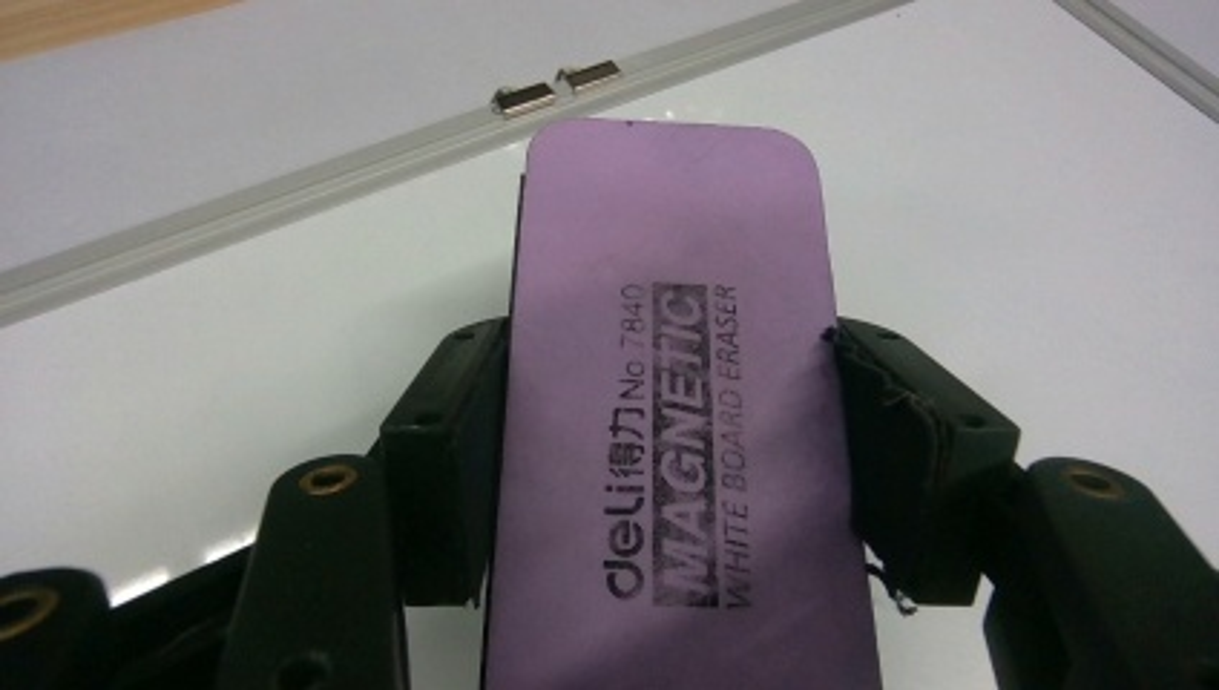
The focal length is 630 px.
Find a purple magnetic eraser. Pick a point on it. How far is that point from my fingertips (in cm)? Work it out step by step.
Where the fingertips would meet: pixel (662, 387), depth ≈ 11.4 cm
Purple magnetic eraser: pixel (679, 582), depth ≈ 7.5 cm
Forward = object depth - fingertip depth = 7.5 - 11.4 = -3.9 cm
Right of the fingertips ≈ -0.1 cm
Down from the fingertips ≈ 2.1 cm
Total distance = √(forward² + right² + down²) = √((-3.9)² + (-0.1)² + 2.1²) = 4.4 cm
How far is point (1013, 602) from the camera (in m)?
0.061
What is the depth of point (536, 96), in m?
0.207
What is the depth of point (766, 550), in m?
0.077
